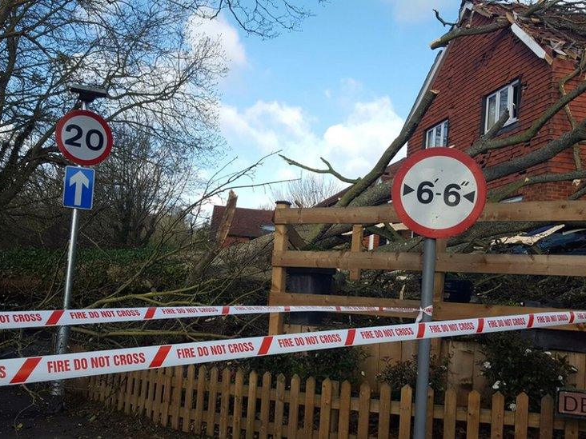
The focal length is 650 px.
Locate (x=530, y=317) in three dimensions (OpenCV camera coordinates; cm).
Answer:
(164, 67, 444)

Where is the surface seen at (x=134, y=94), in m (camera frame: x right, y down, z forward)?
(-3.60, -2.83, 14.83)

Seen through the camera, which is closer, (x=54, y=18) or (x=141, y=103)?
(x=54, y=18)

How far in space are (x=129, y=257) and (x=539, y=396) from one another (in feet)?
21.8

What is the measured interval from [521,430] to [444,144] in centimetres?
1626

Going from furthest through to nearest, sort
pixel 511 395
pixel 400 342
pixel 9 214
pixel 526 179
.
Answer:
pixel 9 214 → pixel 526 179 → pixel 400 342 → pixel 511 395

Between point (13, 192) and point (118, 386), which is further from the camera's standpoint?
point (13, 192)

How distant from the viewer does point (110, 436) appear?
5.73m

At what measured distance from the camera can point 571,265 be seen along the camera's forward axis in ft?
15.9

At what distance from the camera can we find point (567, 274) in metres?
4.88

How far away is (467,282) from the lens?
6.48 m

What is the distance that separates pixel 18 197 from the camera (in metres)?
14.8

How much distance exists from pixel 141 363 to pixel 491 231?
4.96 metres

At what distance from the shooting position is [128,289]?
8.53 meters

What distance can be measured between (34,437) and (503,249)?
551cm

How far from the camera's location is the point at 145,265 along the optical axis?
726 centimetres

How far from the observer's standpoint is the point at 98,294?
807cm

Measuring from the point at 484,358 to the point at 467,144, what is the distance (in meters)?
13.1

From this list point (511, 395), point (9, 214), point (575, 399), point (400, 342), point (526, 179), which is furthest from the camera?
point (9, 214)

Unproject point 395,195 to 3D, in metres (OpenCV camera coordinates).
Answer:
(0.62, -0.15, 3.91)

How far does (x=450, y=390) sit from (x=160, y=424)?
2.82m

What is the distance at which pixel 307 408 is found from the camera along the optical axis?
505 cm

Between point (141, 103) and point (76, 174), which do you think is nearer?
point (76, 174)
